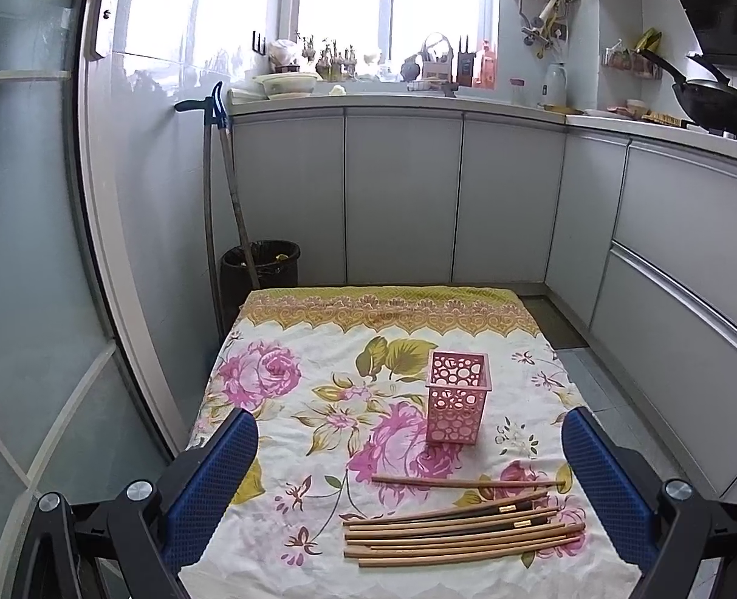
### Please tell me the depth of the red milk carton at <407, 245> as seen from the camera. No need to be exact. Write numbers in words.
Not in the image

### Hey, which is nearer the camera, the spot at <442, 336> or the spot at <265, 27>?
The spot at <442, 336>

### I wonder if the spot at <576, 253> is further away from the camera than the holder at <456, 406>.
Yes

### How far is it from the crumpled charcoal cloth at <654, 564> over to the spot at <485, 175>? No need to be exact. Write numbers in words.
Not visible

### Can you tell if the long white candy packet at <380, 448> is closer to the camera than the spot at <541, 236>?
Not found

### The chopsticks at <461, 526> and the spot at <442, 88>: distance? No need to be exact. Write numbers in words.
Five feet

